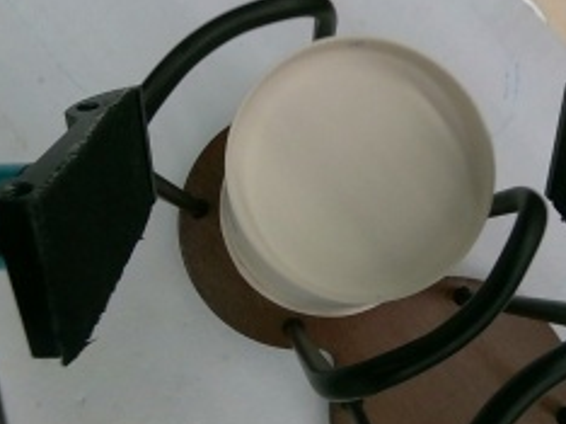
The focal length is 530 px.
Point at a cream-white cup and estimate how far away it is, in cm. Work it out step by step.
Position in the image: (359, 182)
Opposite edges: (357, 37), (357, 311)
Apparent size = 311 - 37 = 274 px
Actual size: about 5.5 cm
Distance from the camera = focal length * actual size / apparent size = 530 * 5.5 / 274 = 10.6 cm
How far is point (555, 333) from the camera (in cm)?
22.6
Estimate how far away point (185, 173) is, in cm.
23.9
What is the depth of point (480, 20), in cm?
26.6
